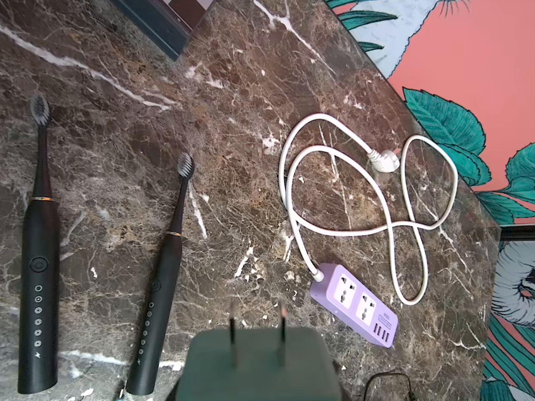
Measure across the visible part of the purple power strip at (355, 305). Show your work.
Actual size ≈ 5.6 cm
Endpoints: (343, 321), (368, 289)
Size in pixels = √((368 − 343)² + (321 − 289)²) = 41 px
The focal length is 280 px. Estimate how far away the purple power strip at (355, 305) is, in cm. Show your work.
Depth = focal length × actual size / size in pixels = 280 × 5.6 / 41 = 38.2 cm
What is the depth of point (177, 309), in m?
0.285
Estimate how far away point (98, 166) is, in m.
0.253
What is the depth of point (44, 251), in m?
0.212
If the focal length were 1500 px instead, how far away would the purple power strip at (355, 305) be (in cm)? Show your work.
Depth = focal length × actual size / size in pixels = 1500 × 5.6 / 41 = 204.9 cm
